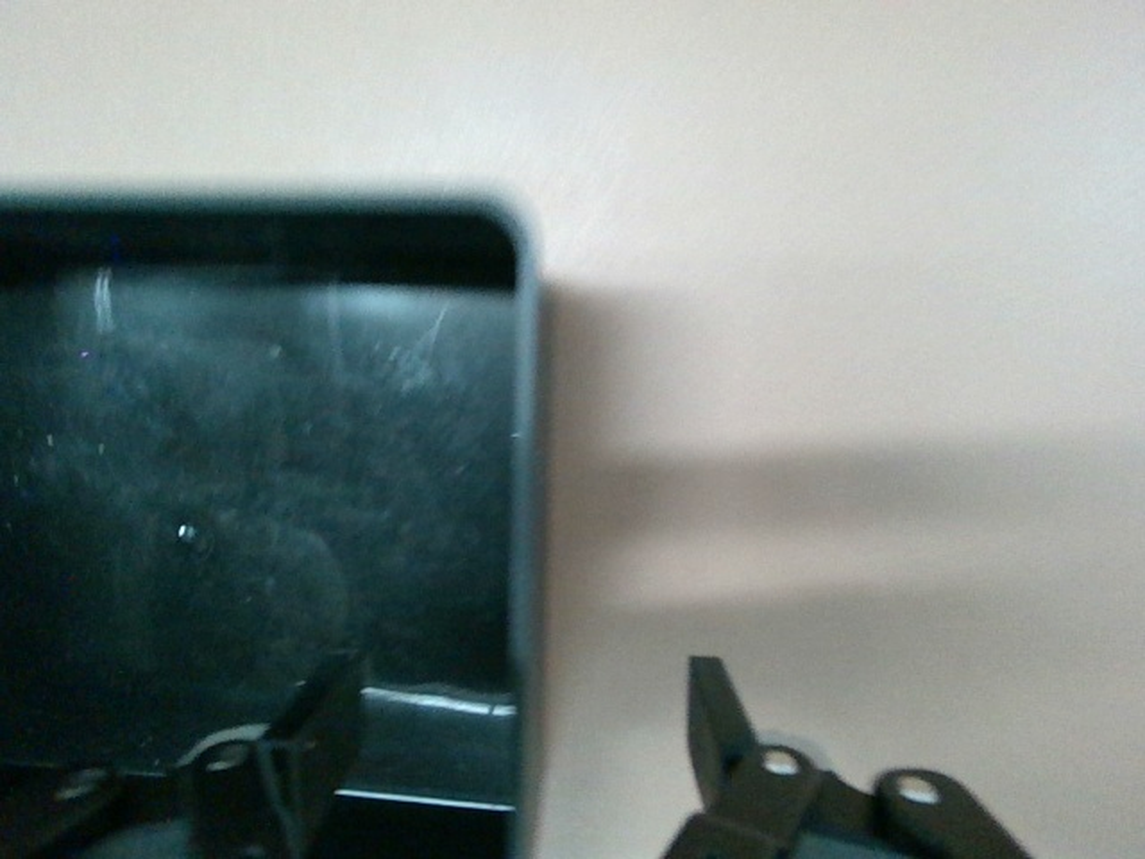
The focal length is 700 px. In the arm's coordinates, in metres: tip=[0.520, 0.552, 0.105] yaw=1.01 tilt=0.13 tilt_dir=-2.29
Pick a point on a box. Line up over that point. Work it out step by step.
Box: at (269, 450)
Where the gripper would land: (582, 556)
Offset right in the picture ≈ -0.127 m
Offset up in the picture ≈ 0.042 m
Picture right, in the arm's axes = (cos(yaw), sin(yaw)) = (cos(1.01), sin(1.01)) = (0.532, 0.847)
Picture up, in the arm's axes = (-sin(yaw), cos(yaw)) = (-0.847, 0.532)
Move = offset right · picture right + offset up · picture up = -0.127 · (0.532, 0.847) + 0.042 · (-0.847, 0.532) = (-0.103, -0.085) m
New position = tip + move = (0.520, 0.552) + (-0.103, -0.085) = (0.417, 0.467) m
Length of the move = √((-0.103)² + (-0.085)²) = 0.134 m
Lined up before the move (within 0.02 m)? 0.134 ≥ 0.02, so no
